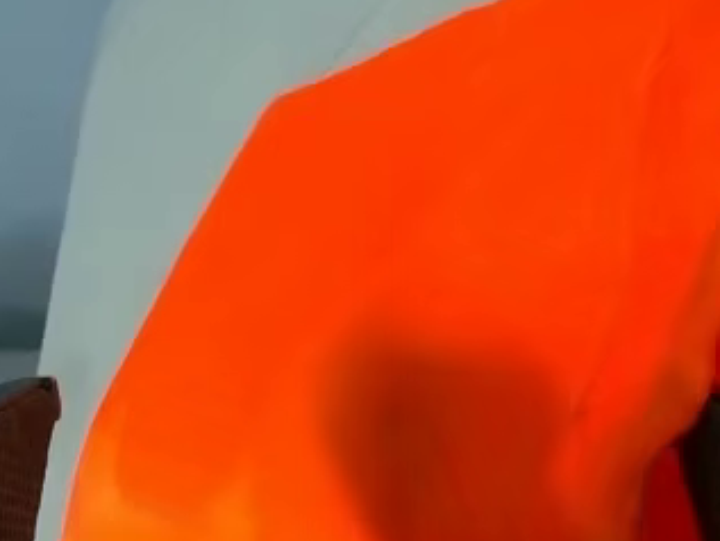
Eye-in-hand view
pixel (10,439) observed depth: 3.3 inches.
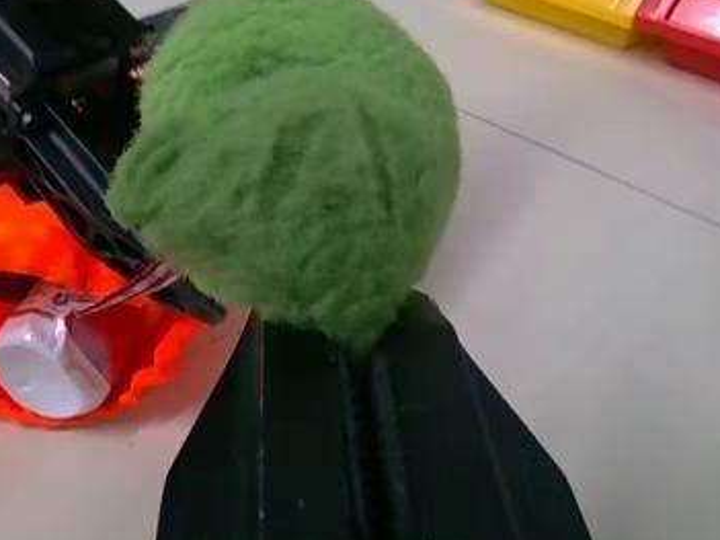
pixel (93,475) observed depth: 8.9 inches.
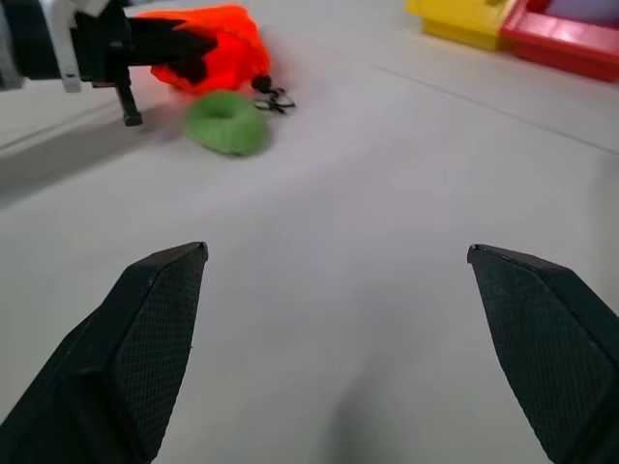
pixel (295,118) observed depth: 12.4 inches.
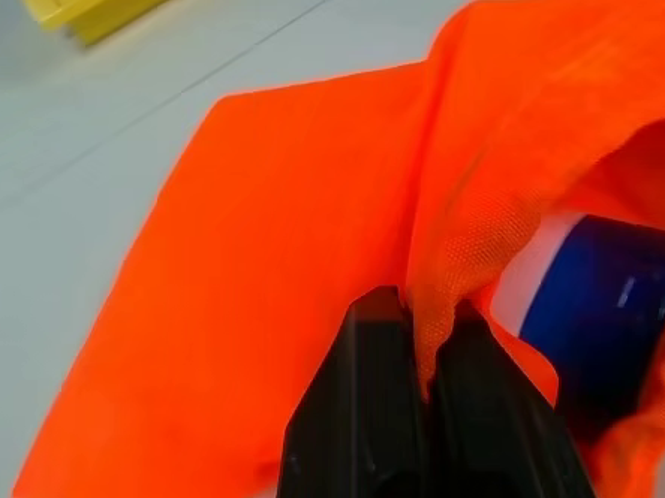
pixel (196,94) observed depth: 11.3 inches.
